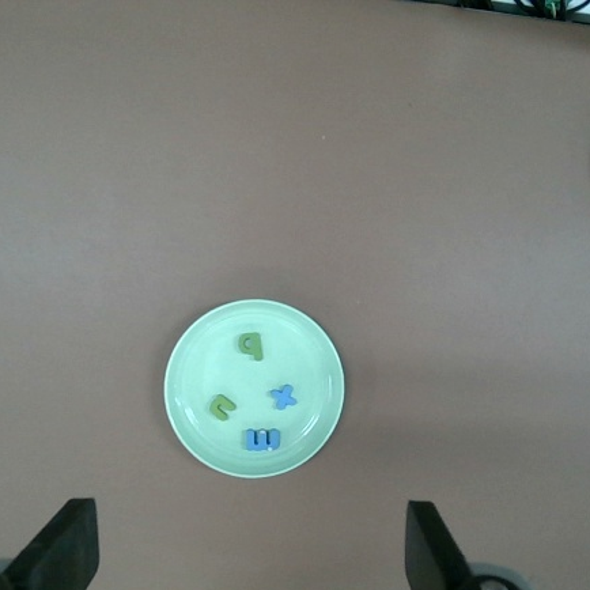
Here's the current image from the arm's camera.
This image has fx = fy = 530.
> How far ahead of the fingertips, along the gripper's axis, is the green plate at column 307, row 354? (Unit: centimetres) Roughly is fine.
45
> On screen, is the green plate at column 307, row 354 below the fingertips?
no
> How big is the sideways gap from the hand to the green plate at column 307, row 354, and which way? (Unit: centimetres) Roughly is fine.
right 4
